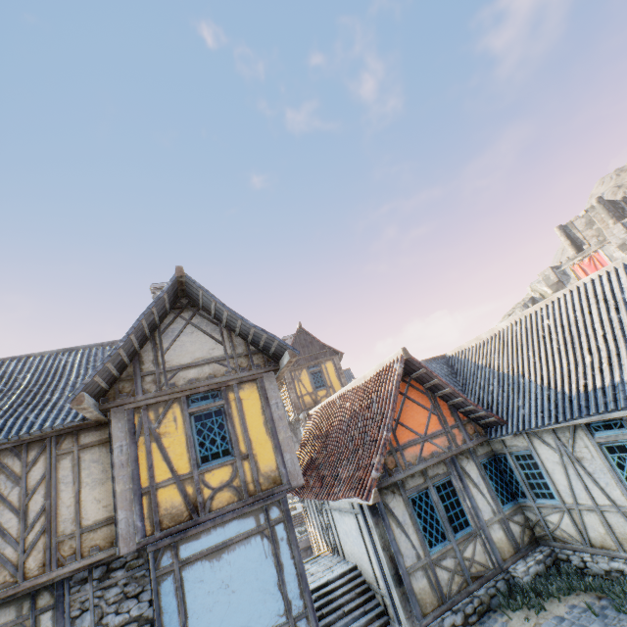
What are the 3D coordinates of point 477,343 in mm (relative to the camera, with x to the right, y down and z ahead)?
(6228, 1134, 11898)

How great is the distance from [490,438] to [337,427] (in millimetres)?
4777

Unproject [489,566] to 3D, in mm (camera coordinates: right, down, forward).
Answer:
(4536, 6532, 8086)

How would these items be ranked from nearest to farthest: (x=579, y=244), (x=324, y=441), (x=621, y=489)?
1. (x=621, y=489)
2. (x=324, y=441)
3. (x=579, y=244)

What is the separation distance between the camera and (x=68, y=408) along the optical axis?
25.9 feet

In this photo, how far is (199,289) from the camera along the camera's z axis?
8.42 meters

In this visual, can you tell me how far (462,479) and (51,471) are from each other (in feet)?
34.4

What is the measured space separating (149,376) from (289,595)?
232 inches

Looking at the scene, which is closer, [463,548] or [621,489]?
[621,489]

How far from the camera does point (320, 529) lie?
11250 mm

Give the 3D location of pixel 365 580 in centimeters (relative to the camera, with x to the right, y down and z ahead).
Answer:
(141, 720, 845)

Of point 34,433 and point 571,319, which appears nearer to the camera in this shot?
point 34,433

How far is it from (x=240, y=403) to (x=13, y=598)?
233 inches

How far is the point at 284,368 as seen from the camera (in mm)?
8953

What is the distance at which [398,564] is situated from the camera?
7461mm

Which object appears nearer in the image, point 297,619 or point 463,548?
point 297,619

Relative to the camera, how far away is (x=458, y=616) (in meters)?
7.21

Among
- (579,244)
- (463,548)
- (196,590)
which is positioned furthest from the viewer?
(579,244)

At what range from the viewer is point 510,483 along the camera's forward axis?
9273 mm

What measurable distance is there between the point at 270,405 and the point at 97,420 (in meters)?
4.24

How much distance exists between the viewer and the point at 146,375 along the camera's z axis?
7.94 metres

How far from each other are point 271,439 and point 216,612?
11.2 feet

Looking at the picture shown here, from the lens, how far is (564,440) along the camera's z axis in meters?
7.75
